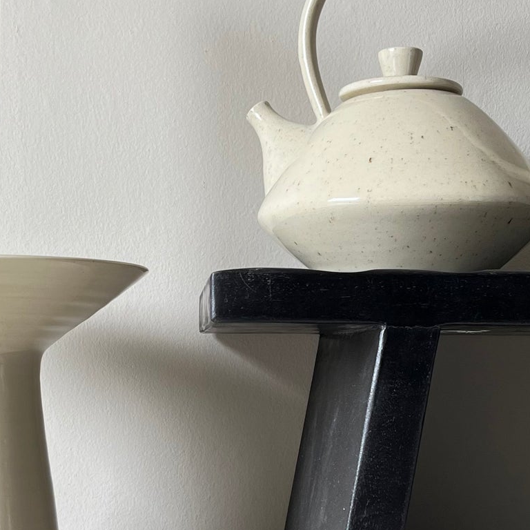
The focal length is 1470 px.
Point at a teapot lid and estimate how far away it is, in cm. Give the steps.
Position in the image: (399, 75)
Opposite edges: (339, 90), (458, 83)
Span in pixels = √((458 - 339)² + (90 - 83)²) = 119 px
Actual span ≈ 5.7 cm
Depth = focal length × actual span / span in pixels = 1470 × 5.7 / 119 = 70.4 cm
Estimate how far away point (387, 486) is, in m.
0.610
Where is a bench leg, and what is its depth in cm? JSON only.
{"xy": [355, 495], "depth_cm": 61.1}
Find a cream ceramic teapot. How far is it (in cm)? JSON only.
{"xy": [413, 147], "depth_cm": 64.7}
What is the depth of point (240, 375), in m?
0.811
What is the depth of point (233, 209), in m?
0.818
